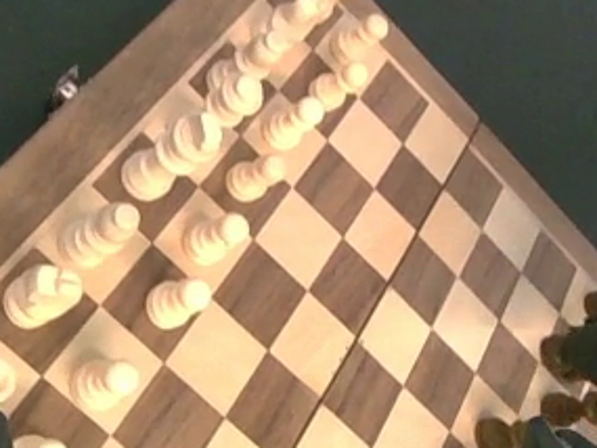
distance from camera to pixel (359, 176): 35.6 centimetres
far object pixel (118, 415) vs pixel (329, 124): pixel (329, 124)
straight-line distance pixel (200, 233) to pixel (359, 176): 8.9 centimetres
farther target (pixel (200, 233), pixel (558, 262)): pixel (558, 262)
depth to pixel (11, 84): 30.4 centimetres
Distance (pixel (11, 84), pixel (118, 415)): 13.0 centimetres
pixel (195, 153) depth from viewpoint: 26.1 centimetres
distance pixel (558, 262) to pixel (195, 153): 22.7 centimetres
